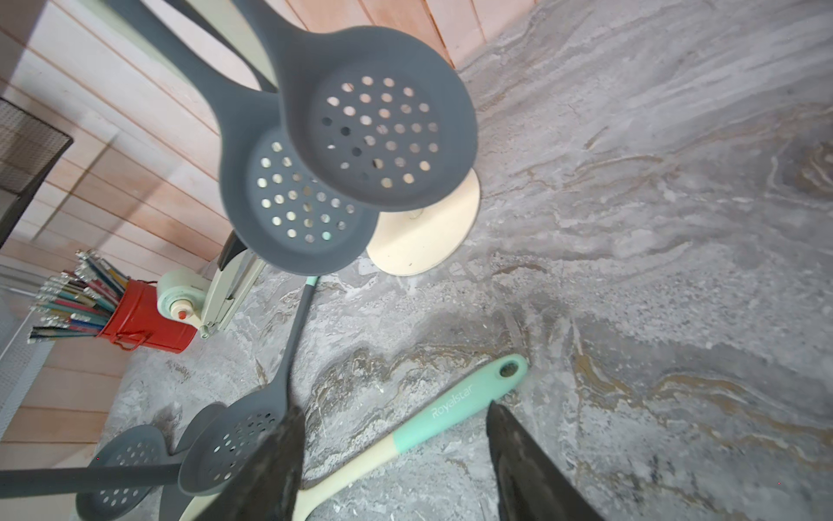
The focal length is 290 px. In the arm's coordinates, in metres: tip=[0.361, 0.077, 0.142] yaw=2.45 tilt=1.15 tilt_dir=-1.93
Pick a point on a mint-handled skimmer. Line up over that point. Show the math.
Mint-handled skimmer: at (455, 406)
Where the gripper would land: (519, 442)
Gap right in the picture: about -0.035 m
Gap up in the picture: about 0.020 m
Picture right, in the arm's axes = (cos(yaw), sin(yaw)) = (cos(2.45), sin(2.45)) = (-0.770, 0.638)
Picture up, in the arm's axes = (-sin(yaw), cos(yaw)) = (-0.638, -0.770)
Move = gap right * picture right + gap up * picture up = -0.035 * (-0.770, 0.638) + 0.020 * (-0.638, -0.770) = (0.014, -0.038) m
Goal = tip + move = (0.361, 0.077) + (0.014, -0.038) = (0.375, 0.039) m
Length of the move = sqrt(0.014^2 + (-0.038)^2) = 0.040 m
Lined up before moving (within 0.02 m)? 0.040 >= 0.02, so no
